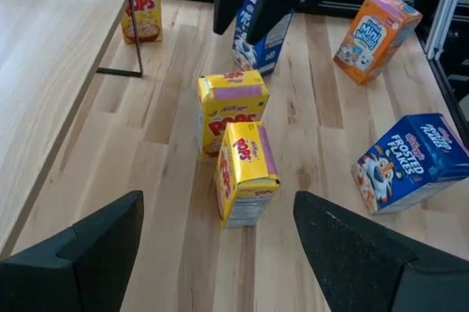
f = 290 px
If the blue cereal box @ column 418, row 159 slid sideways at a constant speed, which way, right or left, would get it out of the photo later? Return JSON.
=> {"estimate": "left"}
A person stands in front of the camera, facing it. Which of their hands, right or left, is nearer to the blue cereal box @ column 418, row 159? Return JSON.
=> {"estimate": "left"}
